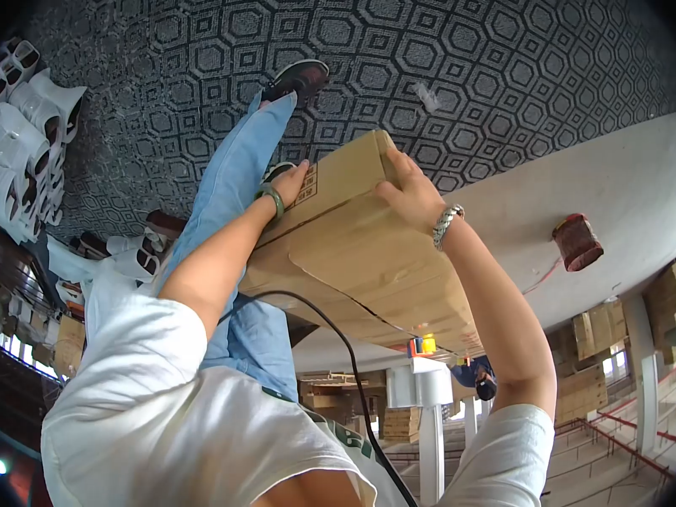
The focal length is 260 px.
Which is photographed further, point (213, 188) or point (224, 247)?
point (213, 188)

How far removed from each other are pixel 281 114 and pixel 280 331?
1.726ft

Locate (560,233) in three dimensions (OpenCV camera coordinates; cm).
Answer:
(125.1, -12.0, 106.5)

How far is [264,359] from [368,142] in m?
0.471

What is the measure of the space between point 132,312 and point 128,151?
34.61 inches

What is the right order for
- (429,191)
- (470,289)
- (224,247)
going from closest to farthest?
(470,289)
(429,191)
(224,247)

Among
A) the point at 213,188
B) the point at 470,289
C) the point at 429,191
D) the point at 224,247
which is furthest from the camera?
the point at 213,188

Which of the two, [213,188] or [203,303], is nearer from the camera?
[203,303]

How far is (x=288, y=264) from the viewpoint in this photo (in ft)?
1.394

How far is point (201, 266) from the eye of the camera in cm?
28.7

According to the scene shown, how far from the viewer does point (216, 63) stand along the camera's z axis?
50.5 centimetres

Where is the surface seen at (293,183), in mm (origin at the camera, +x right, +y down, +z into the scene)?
(-79, -124, 446)

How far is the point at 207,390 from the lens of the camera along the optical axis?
175 mm

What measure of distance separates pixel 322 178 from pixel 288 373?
0.415 meters

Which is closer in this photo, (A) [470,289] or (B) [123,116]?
(A) [470,289]

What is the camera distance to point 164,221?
0.986 m

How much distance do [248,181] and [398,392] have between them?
216.45 inches

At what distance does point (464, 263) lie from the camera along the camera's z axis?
25.8 cm

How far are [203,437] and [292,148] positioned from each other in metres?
0.819

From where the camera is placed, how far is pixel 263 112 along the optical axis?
530 millimetres

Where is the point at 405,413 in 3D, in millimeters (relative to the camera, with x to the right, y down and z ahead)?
(1632, 3849, 5290)

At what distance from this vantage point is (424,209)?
28.5 cm

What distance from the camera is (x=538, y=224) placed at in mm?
1292
